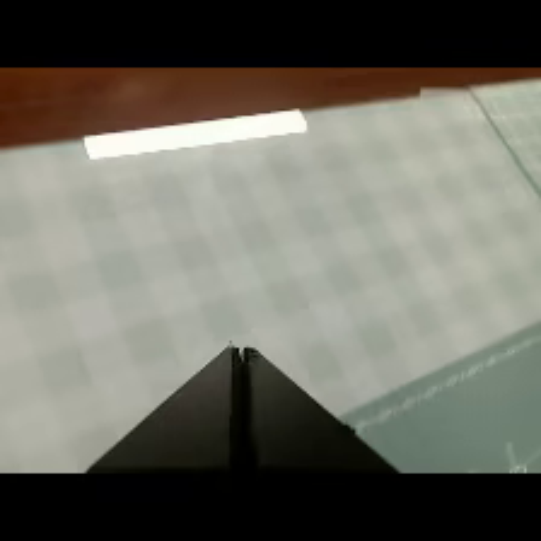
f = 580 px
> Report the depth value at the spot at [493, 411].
62.0 cm
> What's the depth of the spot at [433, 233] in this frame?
68.7 cm
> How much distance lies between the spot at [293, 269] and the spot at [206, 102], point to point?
21.3 cm
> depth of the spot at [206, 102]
64.3 cm
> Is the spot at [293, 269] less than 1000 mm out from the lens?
yes
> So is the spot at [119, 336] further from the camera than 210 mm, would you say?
yes
